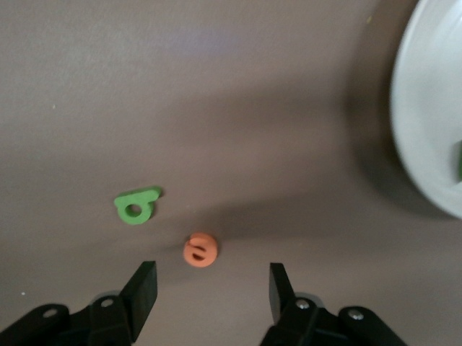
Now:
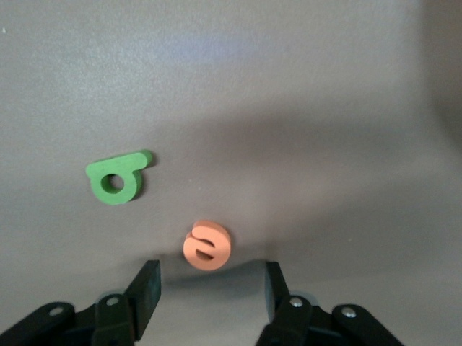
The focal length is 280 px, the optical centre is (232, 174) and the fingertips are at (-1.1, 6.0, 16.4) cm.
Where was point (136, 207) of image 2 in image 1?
[149, 226]
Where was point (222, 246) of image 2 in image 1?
[211, 250]
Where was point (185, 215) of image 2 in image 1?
[185, 229]
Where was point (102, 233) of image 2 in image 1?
[125, 243]
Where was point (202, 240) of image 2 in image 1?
[197, 247]
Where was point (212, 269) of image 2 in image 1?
[204, 266]
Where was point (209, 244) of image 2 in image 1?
[202, 249]
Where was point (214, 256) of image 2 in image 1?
[205, 257]
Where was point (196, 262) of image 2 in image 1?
[192, 262]
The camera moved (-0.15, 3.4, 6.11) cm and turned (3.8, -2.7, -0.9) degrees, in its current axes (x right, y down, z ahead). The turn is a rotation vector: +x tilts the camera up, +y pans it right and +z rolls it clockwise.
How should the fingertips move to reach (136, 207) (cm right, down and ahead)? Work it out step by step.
In image 1: (149, 226)
Lens distortion: small
Corrected for the turn = (149, 226) rotated by (-3.8, 2.7, 0.9) degrees = (161, 243)
Parallax in y = 243 − 207 = 36 px
Pixels from centre = 243 − 174 = 69 px
Depth = (focal length × move down − pixels from centre × move ahead) ÷ parallax = (280 × 3.4 − 69 × 6.11) ÷ 36 = (952 − 421.59) ÷ 36 = 530.41 ÷ 36 = 14.7 cm
Right of the camera = (x − centre x) × depth ÷ focal length = (136 − 232) × 14.7 ÷ 280 = -5.0 cm
Down from the camera = (y − centre y) × depth ÷ focal length = (207 − 174) × 14.7 ÷ 280 = 1.7 cm
Offset = (right, down, depth) − fingertips = (-5.0, 1.7, 14.7) − (-1.1, 6.0, 16.4) = (-3.9, -4.3, -1.7) cm
If I closed now, would that point be between the fingertips? no
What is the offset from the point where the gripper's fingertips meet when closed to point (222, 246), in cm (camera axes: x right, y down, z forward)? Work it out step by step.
In image 1: (211, 250)
Lens distortion: small
Corrected for the turn = (211, 250) rotated by (-3.8, 2.7, 0.9) degrees = (223, 270)
Parallax in y = 270 − 246 = 24 px
Pixels from centre = 270 − 174 = 96 px
Depth = (focal length × move down − pixels from centre × move ahead) ÷ parallax = (280 × 3.4 − 96 × 6.11) ÷ 24 = (952 − 586.56) ÷ 24 = 365.44 ÷ 24 = 15.2 cm
Right of the camera = (x − centre x) × depth ÷ focal length = (222 − 232) × 15.2 ÷ 280 = -0.5 cm
Down from the camera = (y − centre y) × depth ÷ focal length = (246 − 174) × 15.2 ÷ 280 = 3.9 cm
Offset = (right, down, depth) − fingertips = (-0.5, 3.9, 15.2) − (-1.1, 6.0, 16.4) = (0.6, -2.1, -1.2) cm
If I closed now, would that point be between the fingertips? no
